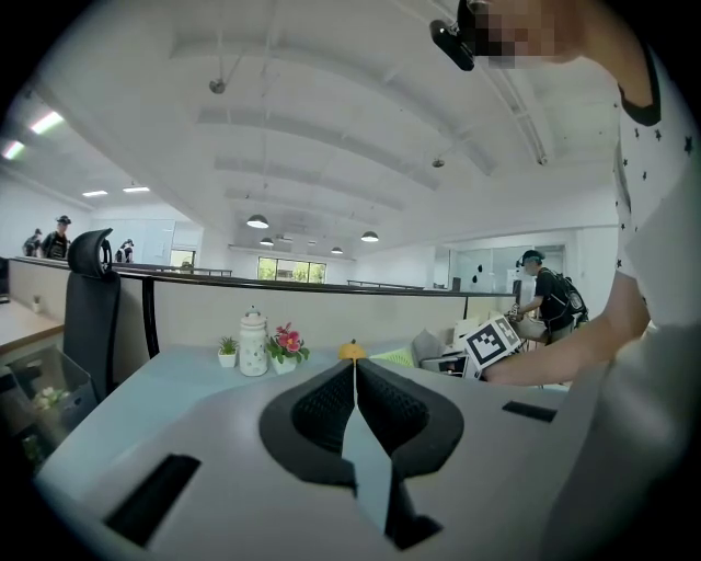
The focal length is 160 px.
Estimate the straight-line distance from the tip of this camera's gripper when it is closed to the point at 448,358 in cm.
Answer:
27.0

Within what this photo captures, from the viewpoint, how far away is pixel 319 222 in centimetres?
621.9

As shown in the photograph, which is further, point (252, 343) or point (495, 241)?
point (495, 241)

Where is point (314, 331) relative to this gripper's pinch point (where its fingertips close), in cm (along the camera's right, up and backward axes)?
(-15.8, -16.7, -53.2)

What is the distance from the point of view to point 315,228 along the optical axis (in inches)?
257.02

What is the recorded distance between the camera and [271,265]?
603.6 cm

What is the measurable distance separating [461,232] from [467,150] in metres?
1.784

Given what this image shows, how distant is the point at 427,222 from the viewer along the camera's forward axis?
4251mm

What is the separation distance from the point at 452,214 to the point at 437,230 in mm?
579

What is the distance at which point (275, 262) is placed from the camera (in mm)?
6102

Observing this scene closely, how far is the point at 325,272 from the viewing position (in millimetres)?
6524

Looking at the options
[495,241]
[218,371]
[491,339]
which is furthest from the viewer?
[495,241]

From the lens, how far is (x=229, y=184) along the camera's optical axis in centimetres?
352.9

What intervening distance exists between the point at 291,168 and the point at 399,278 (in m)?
4.414

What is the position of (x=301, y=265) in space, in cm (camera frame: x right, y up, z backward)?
(-198.9, 46.1, -637.2)

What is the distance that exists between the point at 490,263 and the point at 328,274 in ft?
18.517

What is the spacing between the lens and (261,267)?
19.324ft

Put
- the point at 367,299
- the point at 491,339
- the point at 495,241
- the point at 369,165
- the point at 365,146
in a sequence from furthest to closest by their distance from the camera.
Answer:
the point at 495,241
the point at 369,165
the point at 365,146
the point at 367,299
the point at 491,339

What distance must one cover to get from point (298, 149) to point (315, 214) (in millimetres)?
2795

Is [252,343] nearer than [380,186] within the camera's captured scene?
Yes

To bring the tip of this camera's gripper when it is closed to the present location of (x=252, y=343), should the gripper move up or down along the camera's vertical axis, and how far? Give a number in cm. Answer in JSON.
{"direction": "down", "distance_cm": 12.3}

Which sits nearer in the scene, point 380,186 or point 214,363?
point 214,363

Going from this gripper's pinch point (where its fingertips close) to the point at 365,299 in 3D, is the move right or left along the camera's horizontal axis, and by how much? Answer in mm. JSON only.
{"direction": "right", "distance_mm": 53}

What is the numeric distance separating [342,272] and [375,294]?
597.7cm

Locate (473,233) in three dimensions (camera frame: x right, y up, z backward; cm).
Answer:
(265.9, 94.8, -306.3)

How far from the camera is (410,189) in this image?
4.044 metres

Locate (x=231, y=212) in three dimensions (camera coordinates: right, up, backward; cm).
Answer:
(-429.6, 233.8, -490.5)
